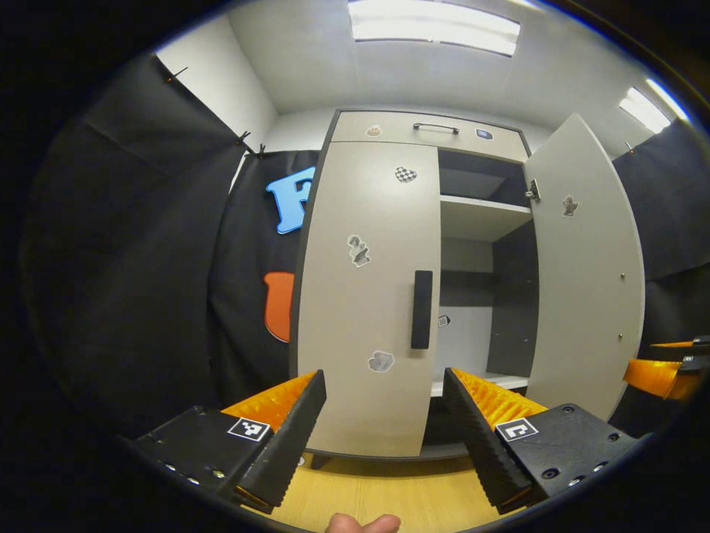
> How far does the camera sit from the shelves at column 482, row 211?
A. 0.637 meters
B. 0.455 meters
B
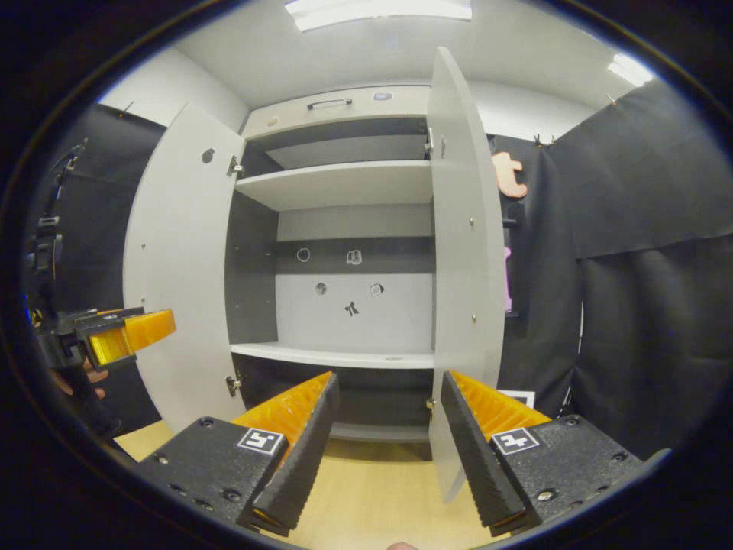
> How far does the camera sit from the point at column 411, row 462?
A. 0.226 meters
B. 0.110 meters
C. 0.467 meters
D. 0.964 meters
C
